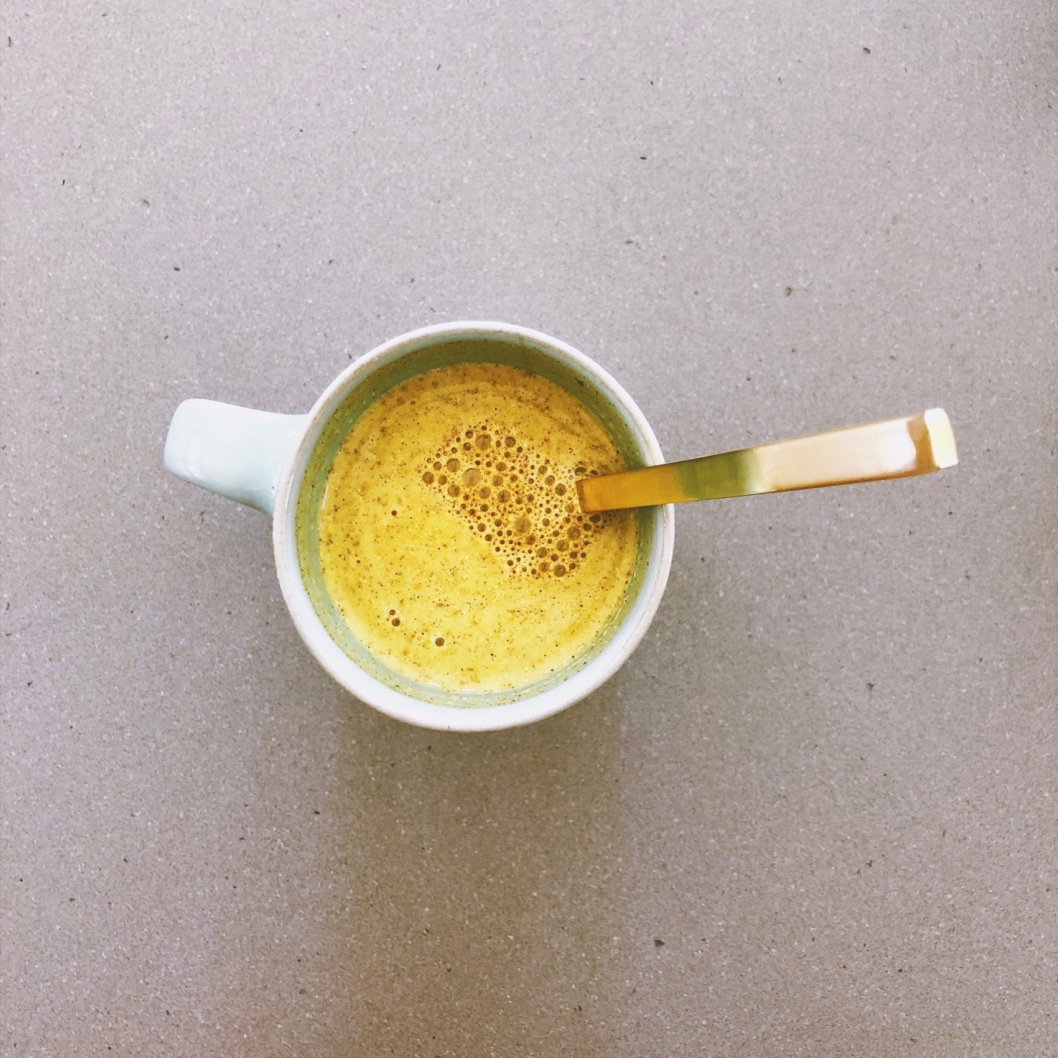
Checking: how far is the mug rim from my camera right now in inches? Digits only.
12.2
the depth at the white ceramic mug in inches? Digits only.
11.8
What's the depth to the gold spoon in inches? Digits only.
9.0
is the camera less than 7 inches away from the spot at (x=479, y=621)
no
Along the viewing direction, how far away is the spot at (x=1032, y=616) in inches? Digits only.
14.5
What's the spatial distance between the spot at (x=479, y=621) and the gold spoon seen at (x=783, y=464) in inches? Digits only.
4.6
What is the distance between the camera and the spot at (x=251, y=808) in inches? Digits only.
14.4
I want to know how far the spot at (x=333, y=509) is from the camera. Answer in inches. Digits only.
12.8
